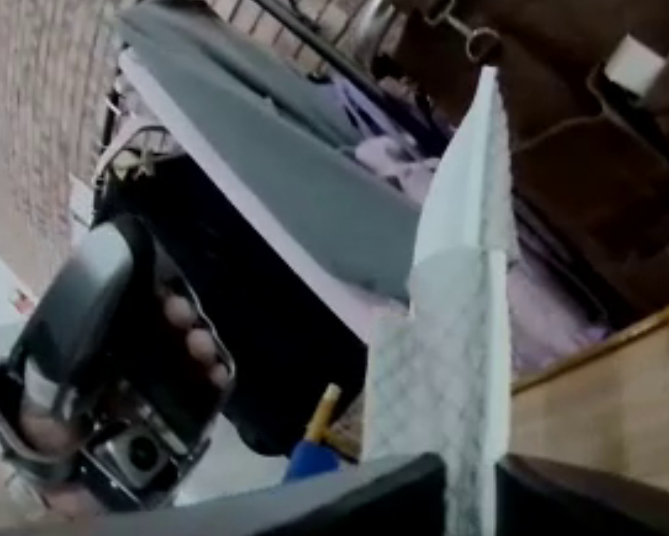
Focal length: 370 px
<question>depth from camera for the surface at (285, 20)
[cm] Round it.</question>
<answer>About 54 centimetres</answer>
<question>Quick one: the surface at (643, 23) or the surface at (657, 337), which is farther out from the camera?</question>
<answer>The surface at (657, 337)</answer>
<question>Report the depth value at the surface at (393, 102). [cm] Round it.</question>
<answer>About 54 centimetres</answer>
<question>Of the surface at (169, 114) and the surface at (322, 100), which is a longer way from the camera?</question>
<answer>The surface at (322, 100)</answer>
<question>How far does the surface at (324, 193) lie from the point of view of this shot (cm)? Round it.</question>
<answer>About 40 centimetres</answer>
